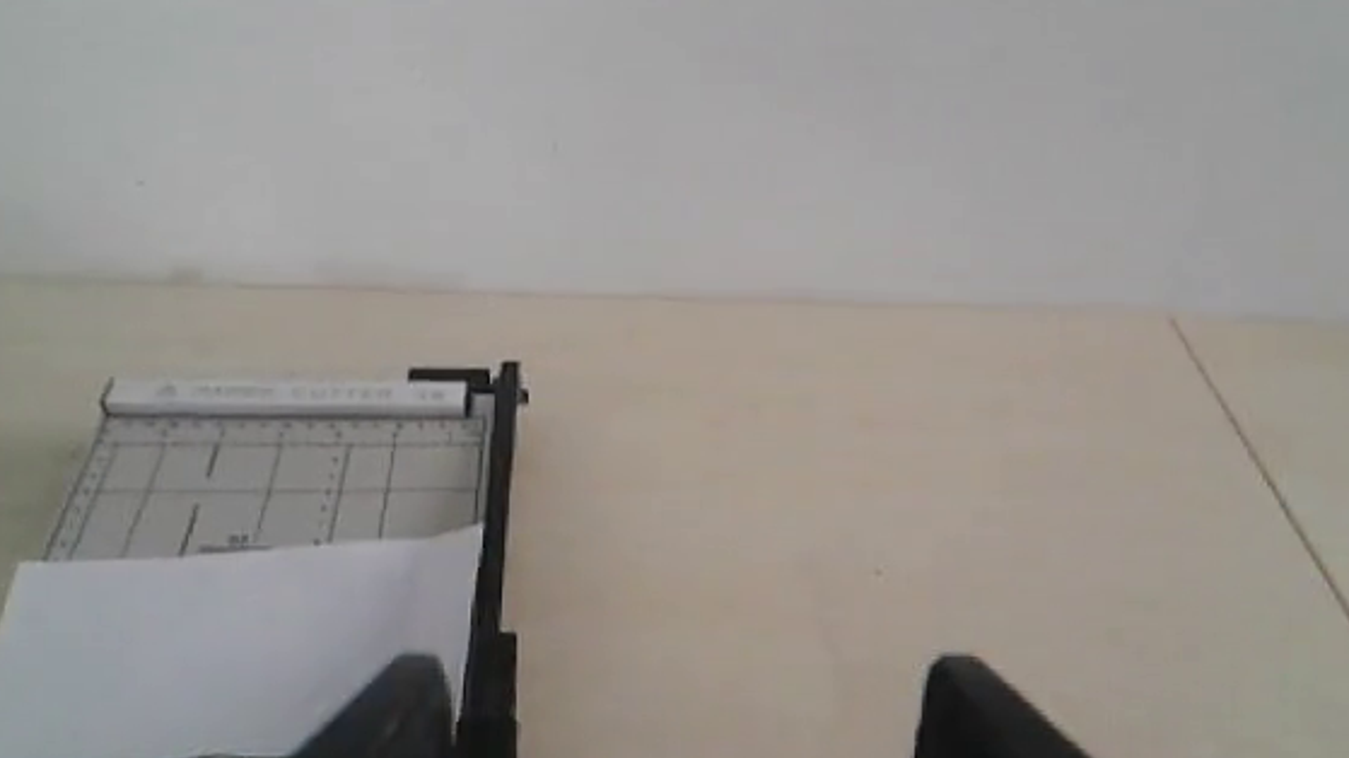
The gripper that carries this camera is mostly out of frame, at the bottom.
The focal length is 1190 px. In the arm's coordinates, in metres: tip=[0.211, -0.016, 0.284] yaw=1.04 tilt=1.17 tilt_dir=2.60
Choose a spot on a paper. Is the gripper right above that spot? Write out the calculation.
Paper: at (124, 662)
Spot straight below the gripper: below the picture
Error right in the picture ≈ -0.196 m
Error up in the picture ≈ 0.203 m
Picture right, in the arm's axes = (cos(yaw), sin(yaw)) = (cos(1.04), sin(1.04)) = (0.506, 0.862)
Picture up, in the arm's axes = (-sin(yaw), cos(yaw)) = (-0.862, 0.506)
Move = error right × picture right + error up × picture up = -0.196 × (0.506, 0.862) + 0.203 × (-0.862, 0.506) = (-0.274, -0.066) m
Target = tip + move = (0.211, -0.016) + (-0.274, -0.066) = (-0.063, -0.082) m
Length of the move = √((-0.274)² + (-0.066)²) = 0.282 m
Lined up (within 0.02 m)? 0.282 ≥ 0.02, so no
